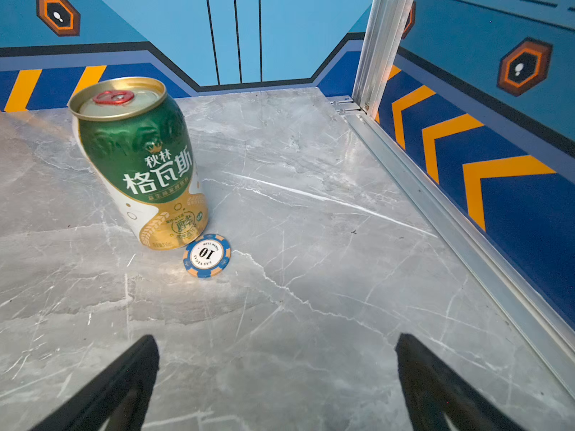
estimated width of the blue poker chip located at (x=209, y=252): 40 millimetres
